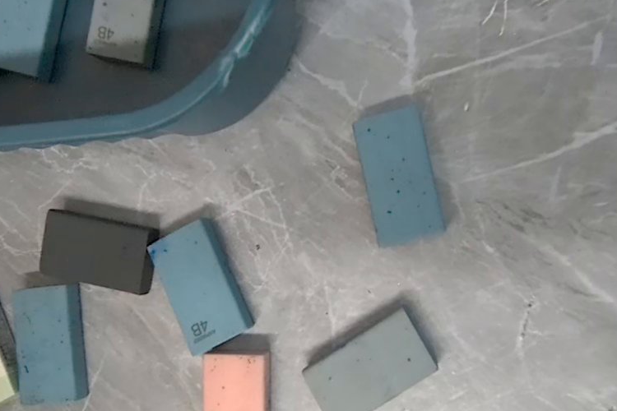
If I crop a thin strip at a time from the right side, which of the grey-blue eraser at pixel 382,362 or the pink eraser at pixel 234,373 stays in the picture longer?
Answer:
the pink eraser
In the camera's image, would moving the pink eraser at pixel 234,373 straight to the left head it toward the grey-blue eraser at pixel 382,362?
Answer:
no
